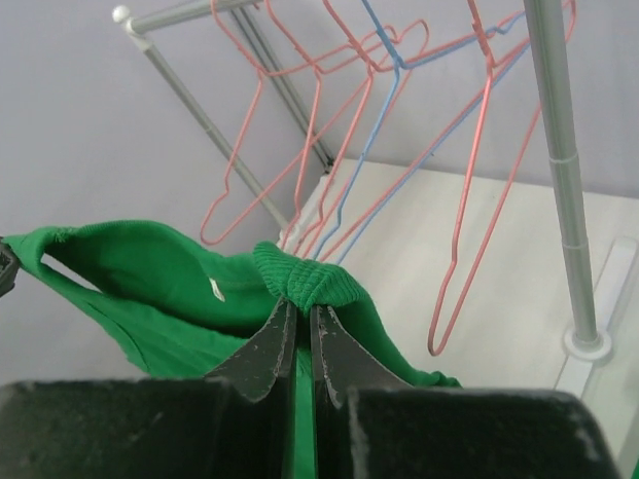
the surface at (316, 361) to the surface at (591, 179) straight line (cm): 79
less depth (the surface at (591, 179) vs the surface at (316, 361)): surface at (316, 361)
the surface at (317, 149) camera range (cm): 112
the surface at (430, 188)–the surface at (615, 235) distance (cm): 35
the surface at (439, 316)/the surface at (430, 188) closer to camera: surface at (439, 316)
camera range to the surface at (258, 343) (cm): 9
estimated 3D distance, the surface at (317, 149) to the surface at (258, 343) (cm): 106
